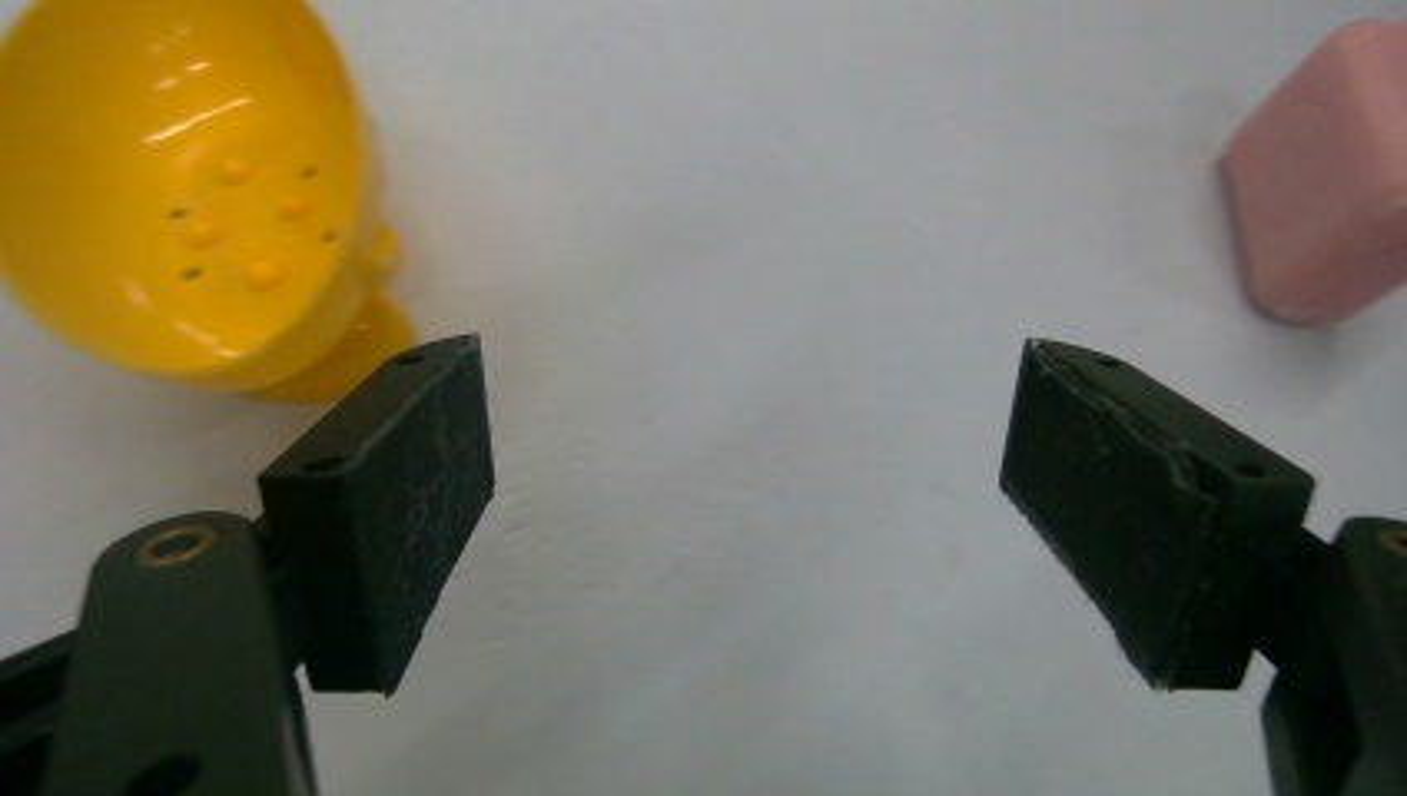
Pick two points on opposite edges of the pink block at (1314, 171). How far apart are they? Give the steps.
True span ≈ 8.2 cm
Opposite edges: (1314, 51), (1314, 323)
Apparent span = 323 - 51 = 272 px
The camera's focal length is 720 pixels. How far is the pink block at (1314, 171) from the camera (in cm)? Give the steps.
Distance from the camera = focal length · true span / apparent span = 720 · 8.2 / 272 = 21.7 cm
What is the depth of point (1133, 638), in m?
0.080
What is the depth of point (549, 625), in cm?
15.8
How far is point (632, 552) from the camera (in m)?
0.168
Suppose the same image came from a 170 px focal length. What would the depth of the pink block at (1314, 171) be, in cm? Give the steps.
Distance from the camera = focal length · true span / apparent span = 170 · 8.2 / 272 = 5.1 cm
